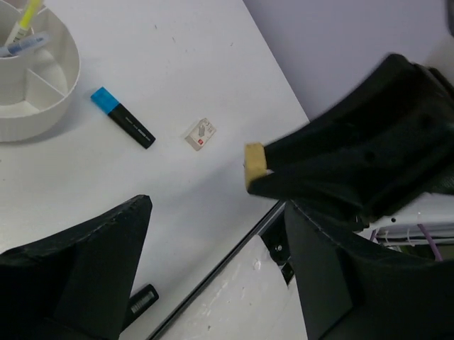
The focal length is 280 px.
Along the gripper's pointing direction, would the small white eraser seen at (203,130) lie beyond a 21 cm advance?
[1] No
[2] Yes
[2]
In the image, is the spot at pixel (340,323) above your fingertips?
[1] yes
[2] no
[2]
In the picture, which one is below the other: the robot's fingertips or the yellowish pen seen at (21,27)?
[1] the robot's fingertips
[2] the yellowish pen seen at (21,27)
[1]
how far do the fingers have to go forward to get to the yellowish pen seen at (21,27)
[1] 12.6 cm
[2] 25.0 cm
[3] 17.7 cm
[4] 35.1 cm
[3]
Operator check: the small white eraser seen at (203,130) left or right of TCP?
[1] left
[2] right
[1]
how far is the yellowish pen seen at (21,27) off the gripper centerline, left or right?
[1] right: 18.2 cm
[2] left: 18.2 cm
[2]
